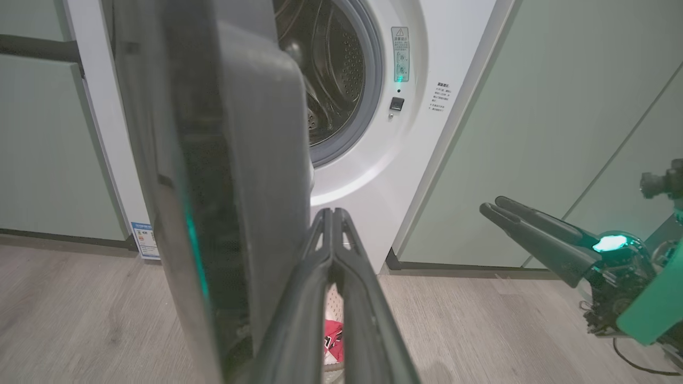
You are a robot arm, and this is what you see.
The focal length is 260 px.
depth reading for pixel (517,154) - 53.9 centimetres.
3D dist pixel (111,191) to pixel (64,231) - 19.1 centimetres.
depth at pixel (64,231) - 56.2 centimetres.
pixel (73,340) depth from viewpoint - 48.4 centimetres.
